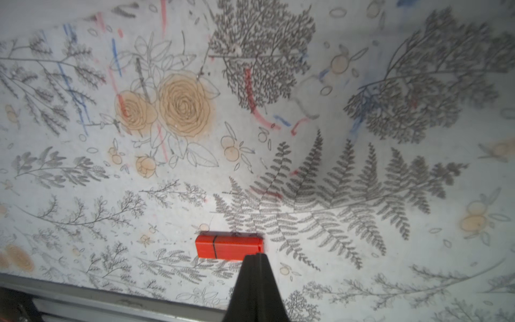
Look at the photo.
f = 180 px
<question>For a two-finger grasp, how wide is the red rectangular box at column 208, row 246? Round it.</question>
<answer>Roughly 2 cm</answer>
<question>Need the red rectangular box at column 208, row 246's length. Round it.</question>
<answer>Roughly 6 cm</answer>
